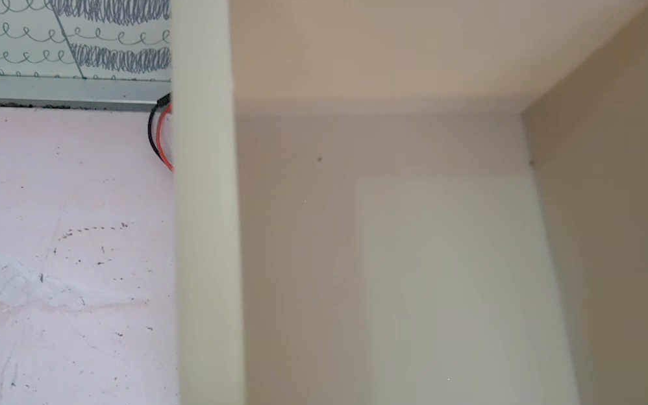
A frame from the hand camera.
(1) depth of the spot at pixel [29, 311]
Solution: Approx. 11.2 in
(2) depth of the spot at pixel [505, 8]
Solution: Approx. 5.5 in
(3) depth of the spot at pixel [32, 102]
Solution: Approx. 13.9 in
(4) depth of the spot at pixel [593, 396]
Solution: Approx. 6.7 in
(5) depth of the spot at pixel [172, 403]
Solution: Approx. 11.4 in
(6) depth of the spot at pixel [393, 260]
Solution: Approx. 6.6 in
